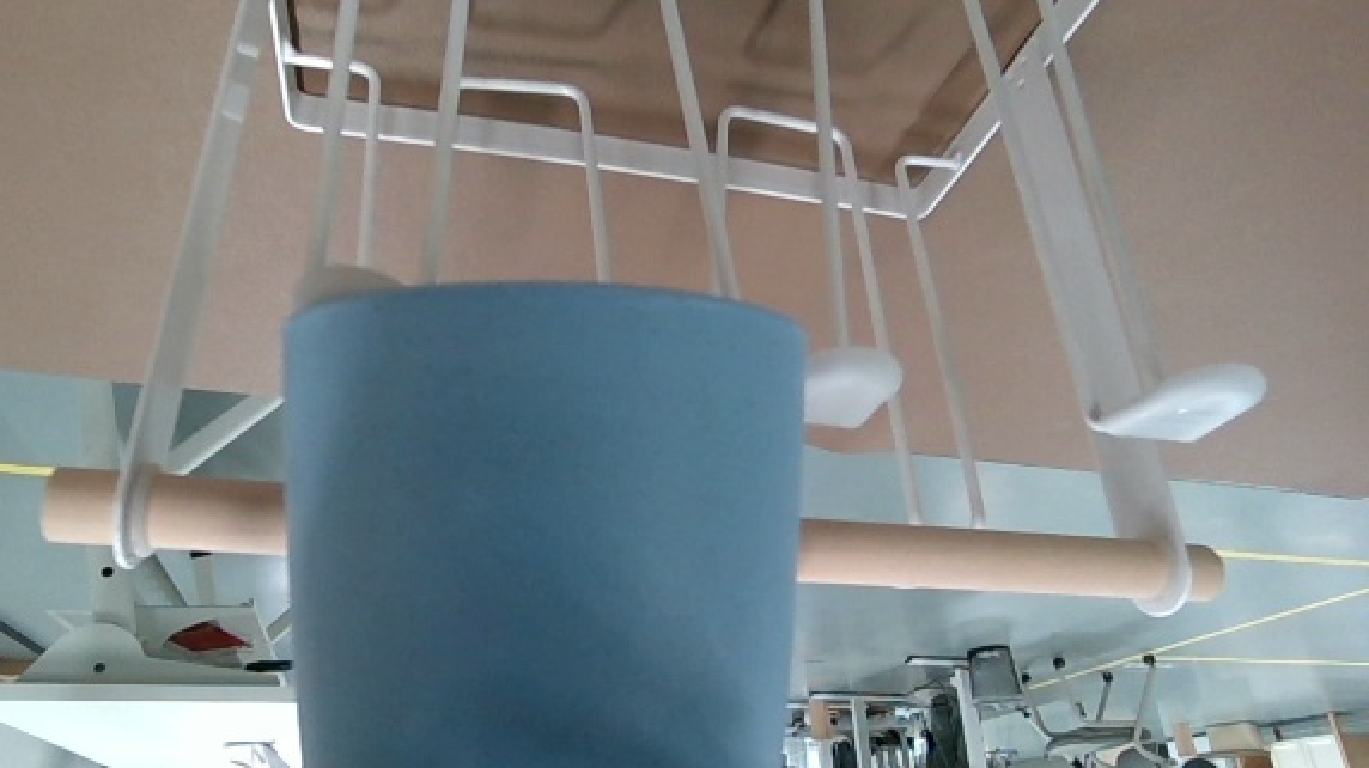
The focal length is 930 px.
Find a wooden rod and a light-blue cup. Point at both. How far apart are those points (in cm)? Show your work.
Wooden rod: at (202, 513), depth ~ 16.9 cm
Light-blue cup: at (542, 477), depth ~ 9.3 cm
Difference across the image ~ 6.8 cm
Depth difference = 16.9 - 9.3 = 7.6 cm
Total distance = sqrt(difference across the image**2 + depth difference**2) = sqrt(6.8**2 + 7.6**2) = 10.2 cm
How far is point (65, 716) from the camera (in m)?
1.565
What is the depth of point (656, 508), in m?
0.096
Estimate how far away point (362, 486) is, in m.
0.098
